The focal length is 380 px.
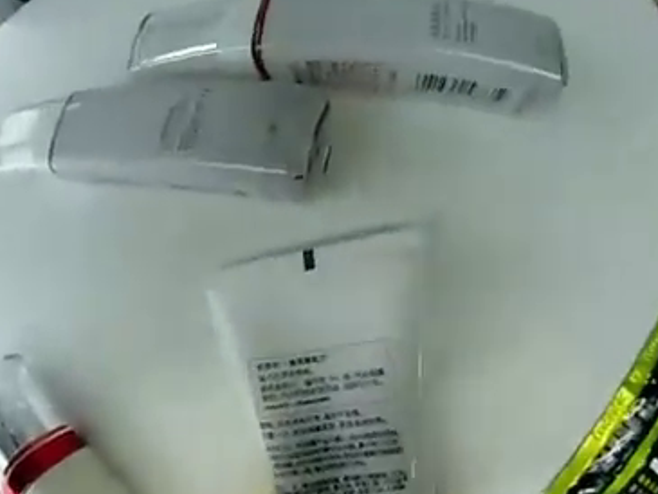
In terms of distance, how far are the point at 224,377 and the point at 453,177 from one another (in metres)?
0.091

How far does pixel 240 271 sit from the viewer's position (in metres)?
0.111

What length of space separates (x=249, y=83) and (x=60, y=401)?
0.435 feet

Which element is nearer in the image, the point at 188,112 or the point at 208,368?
the point at 188,112

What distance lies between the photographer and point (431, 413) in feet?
0.339

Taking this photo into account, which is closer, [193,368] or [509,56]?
[509,56]

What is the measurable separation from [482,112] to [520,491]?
0.414ft

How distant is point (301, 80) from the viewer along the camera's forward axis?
0.317ft

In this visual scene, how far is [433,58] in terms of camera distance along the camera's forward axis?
8.4cm

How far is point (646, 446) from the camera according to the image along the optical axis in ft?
0.300

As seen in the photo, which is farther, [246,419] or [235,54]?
[246,419]

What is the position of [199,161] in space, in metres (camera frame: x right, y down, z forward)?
(-0.030, -0.021, 0.084)

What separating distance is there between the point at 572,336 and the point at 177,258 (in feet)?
0.416

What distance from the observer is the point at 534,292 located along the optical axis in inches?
4.06

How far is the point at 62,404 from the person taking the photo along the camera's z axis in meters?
0.115

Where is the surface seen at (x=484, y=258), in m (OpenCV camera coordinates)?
(0.045, 0.002, 0.105)

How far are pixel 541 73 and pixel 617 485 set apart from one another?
0.471 ft

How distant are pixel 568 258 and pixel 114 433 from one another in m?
0.168

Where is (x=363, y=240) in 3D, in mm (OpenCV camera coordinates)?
(10, -2, 108)

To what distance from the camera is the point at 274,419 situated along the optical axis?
0.323ft

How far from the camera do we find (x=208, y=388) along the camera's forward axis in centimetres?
11.0
